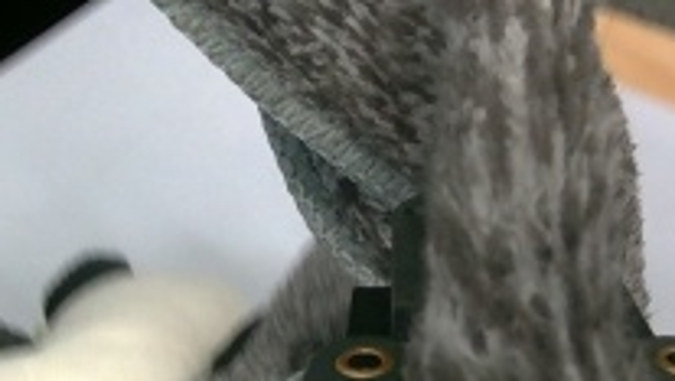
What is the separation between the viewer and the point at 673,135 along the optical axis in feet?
1.13

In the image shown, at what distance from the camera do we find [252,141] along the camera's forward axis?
0.42 meters

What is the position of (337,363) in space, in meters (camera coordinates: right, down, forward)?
(0.000, 0.019, 0.079)

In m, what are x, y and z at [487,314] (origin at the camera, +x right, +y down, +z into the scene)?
(0.014, 0.012, 0.065)

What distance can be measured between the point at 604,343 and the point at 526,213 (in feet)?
0.05

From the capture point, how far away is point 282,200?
0.39 meters

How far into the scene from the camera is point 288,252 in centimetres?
36.6

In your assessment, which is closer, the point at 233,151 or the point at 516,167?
the point at 516,167

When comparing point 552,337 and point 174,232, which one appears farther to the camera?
point 174,232

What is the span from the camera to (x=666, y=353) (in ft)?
0.25

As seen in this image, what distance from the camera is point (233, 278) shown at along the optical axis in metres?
0.37

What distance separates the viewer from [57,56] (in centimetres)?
52.8

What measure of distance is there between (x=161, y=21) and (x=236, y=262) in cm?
23.1

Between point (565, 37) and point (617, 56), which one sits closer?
point (565, 37)

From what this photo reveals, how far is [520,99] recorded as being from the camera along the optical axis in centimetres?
7.1

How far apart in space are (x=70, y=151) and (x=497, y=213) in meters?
0.43

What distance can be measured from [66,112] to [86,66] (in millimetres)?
44

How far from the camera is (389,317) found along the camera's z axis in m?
0.09

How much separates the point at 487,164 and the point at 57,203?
406 mm

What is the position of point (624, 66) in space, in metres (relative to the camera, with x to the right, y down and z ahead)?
(0.171, -0.074, 0.405)

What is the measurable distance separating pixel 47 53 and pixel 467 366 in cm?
52.8
